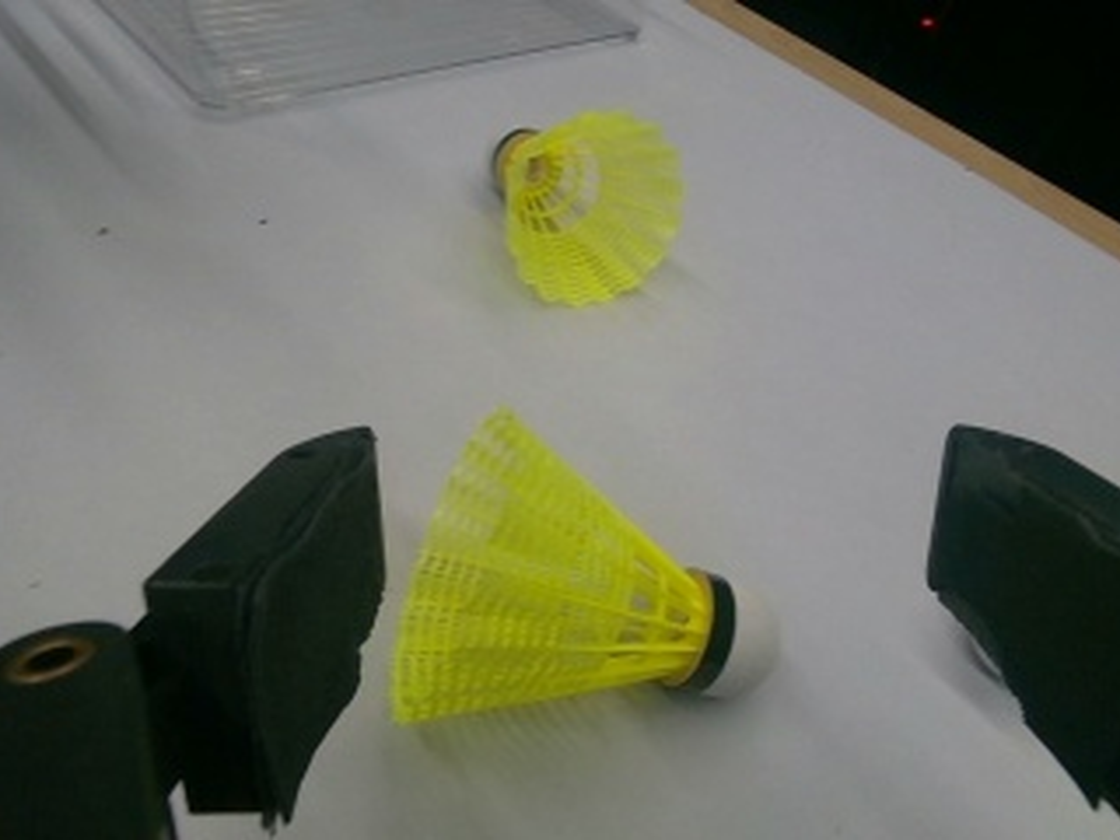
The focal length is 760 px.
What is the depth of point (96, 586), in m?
0.166
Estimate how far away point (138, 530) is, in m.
0.177
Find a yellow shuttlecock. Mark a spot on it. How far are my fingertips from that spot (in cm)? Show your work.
Where the fingertips would meet: at (650, 464), depth ≈ 11.2 cm
Yellow shuttlecock: at (589, 183), depth ≈ 27.2 cm
Ahead = object depth - fingertip depth = 27.2 - 11.2 = 16.0 cm
Right of the fingertips ≈ -0.9 cm
Down from the fingertips ≈ -9.1 cm
Distance = sqrt(ahead^2 + right^2 + down^2) = sqrt(16.0^2 + (-0.9)^2 + (-9.1)^2) = 18.4 cm
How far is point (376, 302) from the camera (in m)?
0.244
